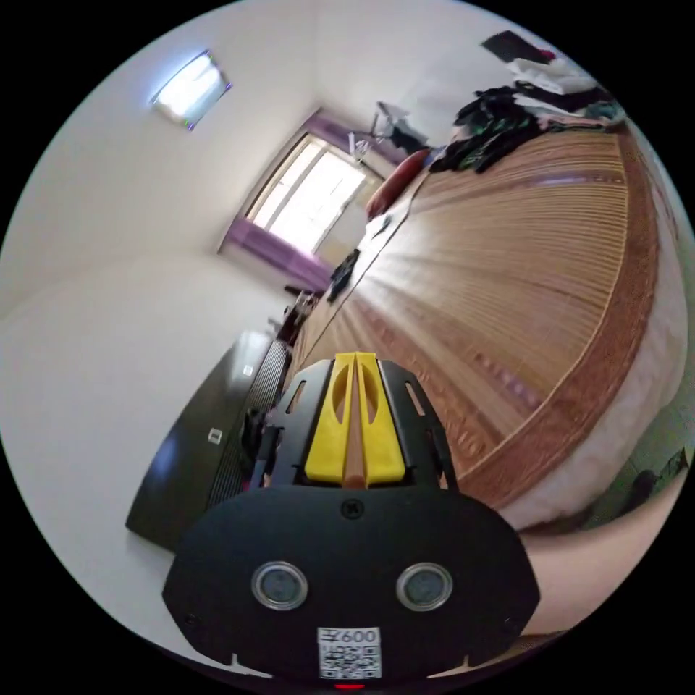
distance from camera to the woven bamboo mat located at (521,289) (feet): 1.0
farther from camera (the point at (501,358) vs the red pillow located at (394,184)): red pillow located at (394,184)
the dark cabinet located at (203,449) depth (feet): 3.8
